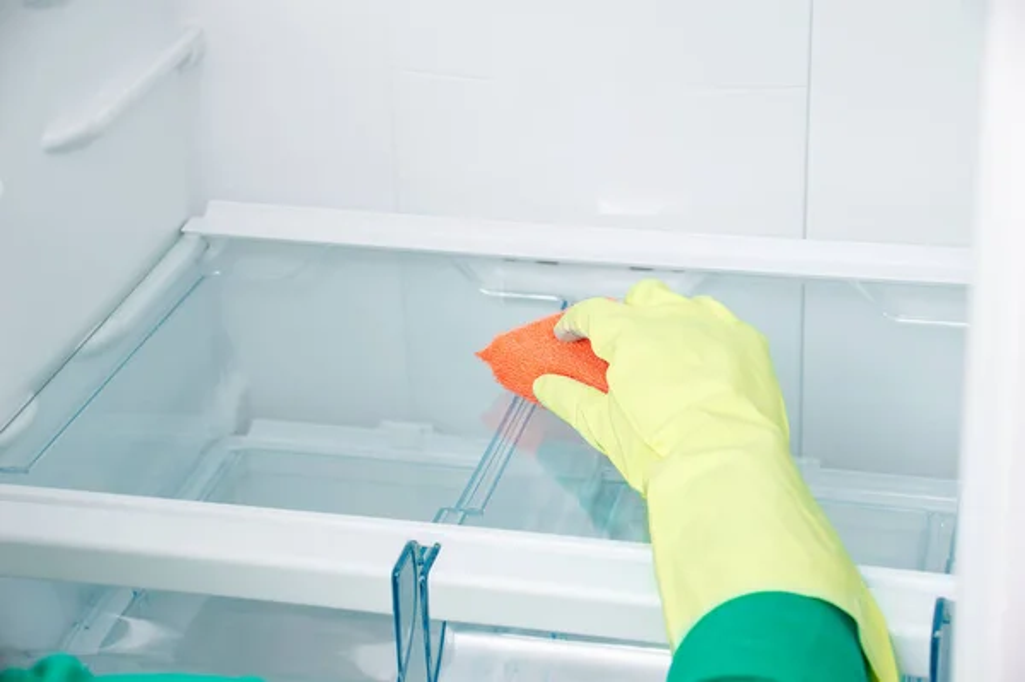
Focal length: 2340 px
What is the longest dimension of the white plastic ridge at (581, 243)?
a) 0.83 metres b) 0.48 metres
b) 0.48 metres
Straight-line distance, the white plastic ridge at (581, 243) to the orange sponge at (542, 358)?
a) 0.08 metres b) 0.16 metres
b) 0.16 metres
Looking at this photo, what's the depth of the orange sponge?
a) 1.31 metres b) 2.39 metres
a) 1.31 metres
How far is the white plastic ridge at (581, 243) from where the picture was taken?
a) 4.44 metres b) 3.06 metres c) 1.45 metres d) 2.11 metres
c) 1.45 metres
